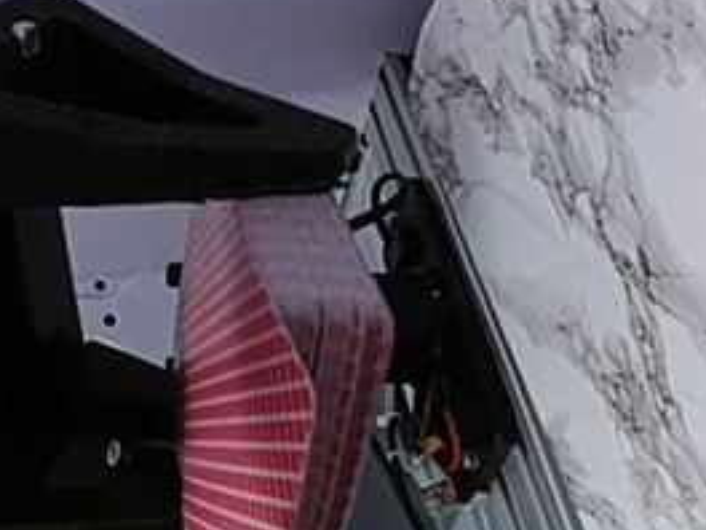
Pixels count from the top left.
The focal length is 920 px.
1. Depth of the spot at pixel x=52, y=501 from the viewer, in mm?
Roughly 167 millimeters from the viewpoint.
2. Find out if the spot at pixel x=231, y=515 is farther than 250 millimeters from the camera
No
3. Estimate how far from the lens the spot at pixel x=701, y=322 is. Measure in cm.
30.3 centimeters.
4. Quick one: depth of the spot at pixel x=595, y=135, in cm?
Roughly 37.5 centimeters from the viewpoint.
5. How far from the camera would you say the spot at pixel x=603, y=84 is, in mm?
370 millimeters.
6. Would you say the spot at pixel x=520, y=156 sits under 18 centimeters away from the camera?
No
